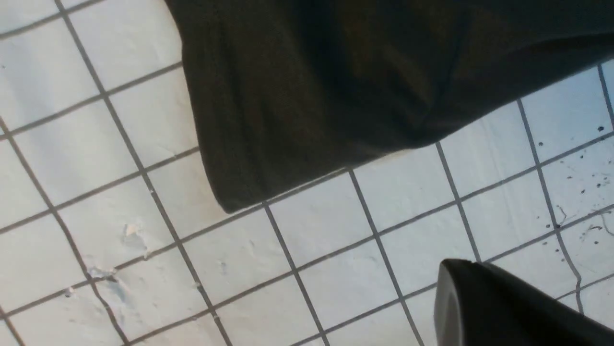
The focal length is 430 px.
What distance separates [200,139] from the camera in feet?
0.696

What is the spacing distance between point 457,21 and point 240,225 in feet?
0.487

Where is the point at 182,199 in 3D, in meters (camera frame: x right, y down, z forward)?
(-0.064, 0.010, 0.218)

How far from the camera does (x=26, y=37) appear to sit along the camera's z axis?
0.197m

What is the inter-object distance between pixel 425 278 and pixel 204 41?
0.170m

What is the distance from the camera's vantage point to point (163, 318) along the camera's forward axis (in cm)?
22.9

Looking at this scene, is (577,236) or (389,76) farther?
(577,236)

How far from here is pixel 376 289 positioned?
0.783 ft

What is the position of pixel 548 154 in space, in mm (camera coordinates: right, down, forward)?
(130, -13, 236)

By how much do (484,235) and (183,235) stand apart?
16.2 cm

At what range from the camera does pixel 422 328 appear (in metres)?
0.246

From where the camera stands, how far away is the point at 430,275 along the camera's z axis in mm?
241

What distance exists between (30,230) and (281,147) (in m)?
0.129

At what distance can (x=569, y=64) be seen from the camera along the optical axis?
0.725 feet

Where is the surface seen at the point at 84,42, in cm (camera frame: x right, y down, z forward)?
(-10.3, -6.3, 20.0)

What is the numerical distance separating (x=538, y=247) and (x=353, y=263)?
10.6 centimetres

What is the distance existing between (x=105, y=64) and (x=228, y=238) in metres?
0.102

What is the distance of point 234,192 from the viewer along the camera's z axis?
0.218 m

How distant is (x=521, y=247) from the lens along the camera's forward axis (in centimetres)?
24.4
